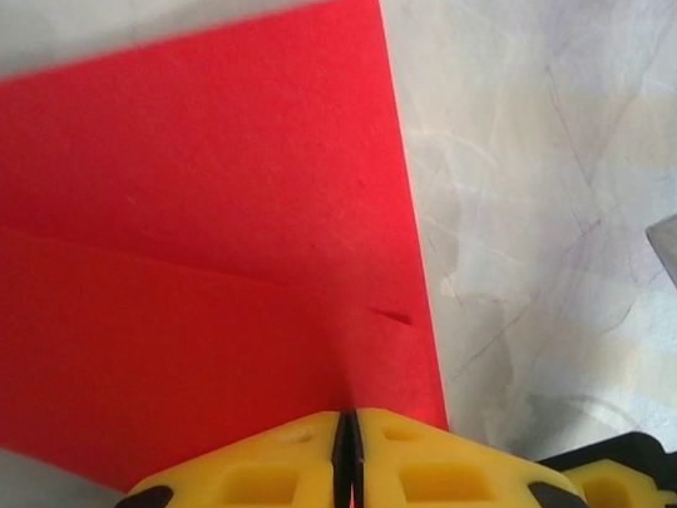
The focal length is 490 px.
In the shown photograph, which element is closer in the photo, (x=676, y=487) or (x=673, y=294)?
(x=676, y=487)

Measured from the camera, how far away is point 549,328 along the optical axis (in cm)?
14.2

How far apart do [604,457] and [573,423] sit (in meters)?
0.04

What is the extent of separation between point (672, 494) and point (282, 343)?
10.0cm

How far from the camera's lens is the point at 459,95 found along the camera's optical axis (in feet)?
0.31

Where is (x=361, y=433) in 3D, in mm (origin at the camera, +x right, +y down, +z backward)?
(4, 28, -78)

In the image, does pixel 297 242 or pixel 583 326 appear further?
pixel 583 326

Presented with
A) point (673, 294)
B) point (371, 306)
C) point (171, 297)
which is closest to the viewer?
point (171, 297)

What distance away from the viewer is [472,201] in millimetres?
104

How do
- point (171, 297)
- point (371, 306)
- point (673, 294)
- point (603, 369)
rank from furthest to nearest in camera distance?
point (673, 294), point (603, 369), point (371, 306), point (171, 297)

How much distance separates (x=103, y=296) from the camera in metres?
0.06

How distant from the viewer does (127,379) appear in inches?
2.57

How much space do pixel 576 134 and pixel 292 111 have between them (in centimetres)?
8.9

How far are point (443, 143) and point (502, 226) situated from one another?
0.100ft

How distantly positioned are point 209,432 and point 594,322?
5.38 inches

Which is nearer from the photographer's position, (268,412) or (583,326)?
(268,412)

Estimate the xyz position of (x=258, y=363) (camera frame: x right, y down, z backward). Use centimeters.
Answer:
(-1.3, 1.7, -7.8)

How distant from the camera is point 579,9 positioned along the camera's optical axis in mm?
115

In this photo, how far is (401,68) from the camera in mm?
83

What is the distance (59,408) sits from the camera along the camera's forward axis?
0.06 meters

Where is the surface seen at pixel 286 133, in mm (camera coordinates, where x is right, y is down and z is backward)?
(-8, -17, -71)

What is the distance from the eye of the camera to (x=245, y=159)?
68 millimetres

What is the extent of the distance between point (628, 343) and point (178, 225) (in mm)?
186
